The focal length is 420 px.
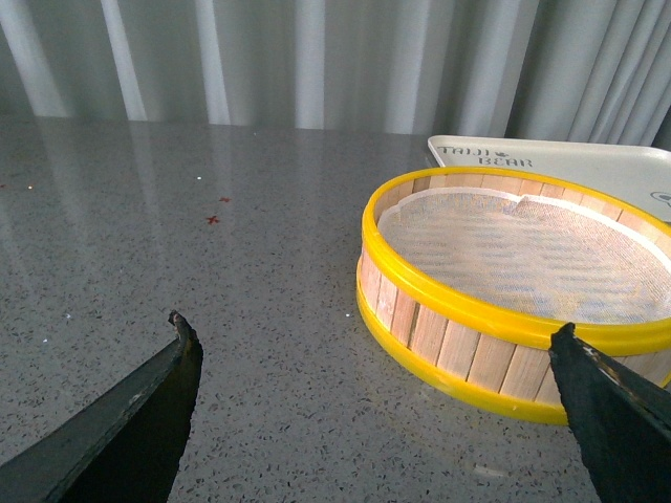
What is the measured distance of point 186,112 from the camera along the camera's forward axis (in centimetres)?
70.8

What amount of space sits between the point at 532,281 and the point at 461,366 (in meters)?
0.107

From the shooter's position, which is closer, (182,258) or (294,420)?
(294,420)

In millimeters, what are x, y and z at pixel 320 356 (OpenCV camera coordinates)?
(-9, 62, 264)

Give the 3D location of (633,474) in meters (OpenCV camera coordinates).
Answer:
(0.055, 0.040, 0.076)

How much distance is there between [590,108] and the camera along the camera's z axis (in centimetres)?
66.7

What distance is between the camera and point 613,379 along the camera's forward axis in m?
0.080

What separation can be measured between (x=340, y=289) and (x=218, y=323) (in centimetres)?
9.4

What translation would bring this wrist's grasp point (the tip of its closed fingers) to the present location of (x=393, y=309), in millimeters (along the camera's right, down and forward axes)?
(26, 10, 148)

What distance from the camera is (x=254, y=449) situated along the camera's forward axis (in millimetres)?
208

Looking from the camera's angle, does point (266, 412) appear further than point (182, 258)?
No

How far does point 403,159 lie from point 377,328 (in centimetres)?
38.2

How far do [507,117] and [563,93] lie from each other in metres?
0.087

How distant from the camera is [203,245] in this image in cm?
36.9

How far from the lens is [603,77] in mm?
638

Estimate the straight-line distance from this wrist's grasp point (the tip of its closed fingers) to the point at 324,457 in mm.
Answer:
132

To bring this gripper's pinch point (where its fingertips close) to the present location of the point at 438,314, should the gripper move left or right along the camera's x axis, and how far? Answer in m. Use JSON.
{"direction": "right", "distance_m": 0.046}

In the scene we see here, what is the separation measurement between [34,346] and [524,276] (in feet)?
1.082

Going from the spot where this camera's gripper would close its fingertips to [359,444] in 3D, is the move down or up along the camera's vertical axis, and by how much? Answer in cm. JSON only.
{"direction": "down", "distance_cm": 7.4}

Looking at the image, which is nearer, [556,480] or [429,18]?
[556,480]

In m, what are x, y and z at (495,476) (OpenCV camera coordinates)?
(0.079, 0.107, 0.203)

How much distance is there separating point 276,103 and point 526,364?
611mm

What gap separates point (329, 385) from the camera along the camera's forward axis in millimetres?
245

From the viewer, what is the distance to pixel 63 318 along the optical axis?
283 mm

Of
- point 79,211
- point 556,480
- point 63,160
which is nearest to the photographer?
point 556,480

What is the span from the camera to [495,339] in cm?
20.9

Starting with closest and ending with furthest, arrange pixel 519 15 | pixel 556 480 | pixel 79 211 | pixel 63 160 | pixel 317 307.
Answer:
pixel 556 480, pixel 317 307, pixel 79 211, pixel 63 160, pixel 519 15
